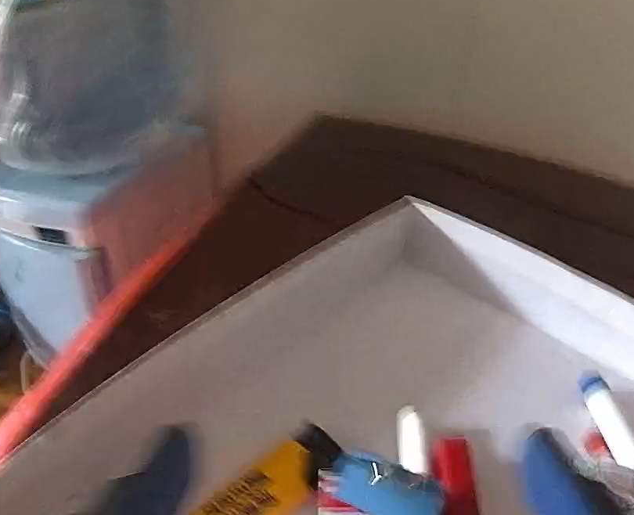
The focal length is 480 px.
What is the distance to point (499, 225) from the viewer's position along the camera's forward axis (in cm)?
35.9

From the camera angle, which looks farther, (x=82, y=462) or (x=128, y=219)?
(x=128, y=219)

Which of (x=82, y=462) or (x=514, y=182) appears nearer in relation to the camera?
(x=82, y=462)

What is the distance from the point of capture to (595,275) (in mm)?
307

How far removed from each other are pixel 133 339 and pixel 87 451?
0.092 metres

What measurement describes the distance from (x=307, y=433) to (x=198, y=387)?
0.051 m

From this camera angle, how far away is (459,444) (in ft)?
0.566

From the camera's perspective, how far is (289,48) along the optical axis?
56.7cm

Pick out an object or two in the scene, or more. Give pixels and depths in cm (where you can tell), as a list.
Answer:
- blue binder clip (384, 491): 13.5 cm
- water dispenser (75, 76)
- white tray (529, 271): 25.5 cm
- white marker (607, 420): 18.6 cm

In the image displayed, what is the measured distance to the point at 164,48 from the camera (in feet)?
1.652

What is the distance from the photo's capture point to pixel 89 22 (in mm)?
411

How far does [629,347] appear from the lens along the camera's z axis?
0.222 metres

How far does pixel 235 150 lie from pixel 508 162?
0.373 m

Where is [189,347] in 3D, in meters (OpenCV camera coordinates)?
(-0.052, 0.036, 0.189)

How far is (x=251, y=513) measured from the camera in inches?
5.93

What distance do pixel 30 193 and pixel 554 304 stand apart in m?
0.522

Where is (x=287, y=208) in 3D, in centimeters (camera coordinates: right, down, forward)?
(-2.2, -3.7, 36.2)

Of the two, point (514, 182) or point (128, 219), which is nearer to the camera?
point (514, 182)
